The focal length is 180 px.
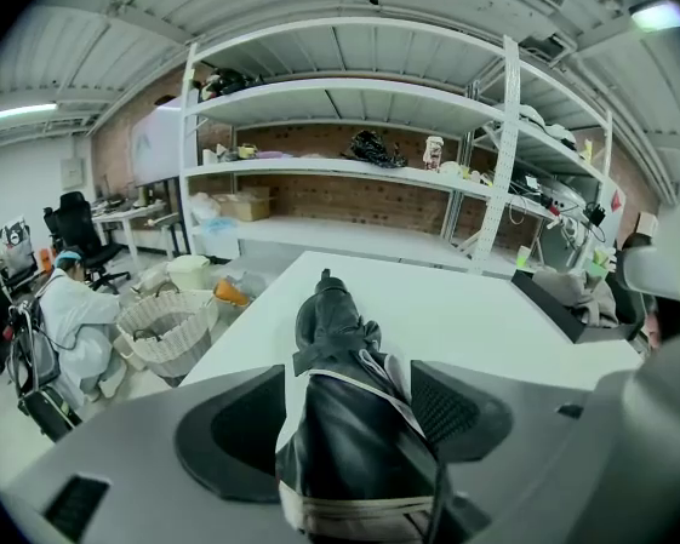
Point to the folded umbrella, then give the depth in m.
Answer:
(336, 332), 0.128 m

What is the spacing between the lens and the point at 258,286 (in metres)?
1.19

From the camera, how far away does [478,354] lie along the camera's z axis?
16.7cm

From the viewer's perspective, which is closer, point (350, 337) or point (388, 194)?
point (350, 337)

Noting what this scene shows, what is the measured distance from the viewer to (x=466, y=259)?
934 millimetres

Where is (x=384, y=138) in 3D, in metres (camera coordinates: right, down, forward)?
(0.340, -1.050, 1.230)

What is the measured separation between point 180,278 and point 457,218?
212.2 centimetres

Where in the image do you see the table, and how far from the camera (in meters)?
[480,320], 0.221 meters

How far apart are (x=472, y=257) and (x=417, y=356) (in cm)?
107.2

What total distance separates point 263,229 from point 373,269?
1.04 metres

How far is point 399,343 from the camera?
0.607 feet

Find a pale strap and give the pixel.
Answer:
[353, 507]

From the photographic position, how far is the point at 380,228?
56.18 inches

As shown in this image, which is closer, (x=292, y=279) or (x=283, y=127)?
(x=292, y=279)

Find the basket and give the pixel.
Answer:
[167,325]

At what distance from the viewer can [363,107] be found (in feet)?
3.05

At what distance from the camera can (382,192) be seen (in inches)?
55.99

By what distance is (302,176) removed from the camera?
1.46 m

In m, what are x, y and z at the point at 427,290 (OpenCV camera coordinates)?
(0.148, 0.031, 0.290)

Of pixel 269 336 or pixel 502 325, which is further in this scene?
pixel 502 325

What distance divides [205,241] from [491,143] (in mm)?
2863
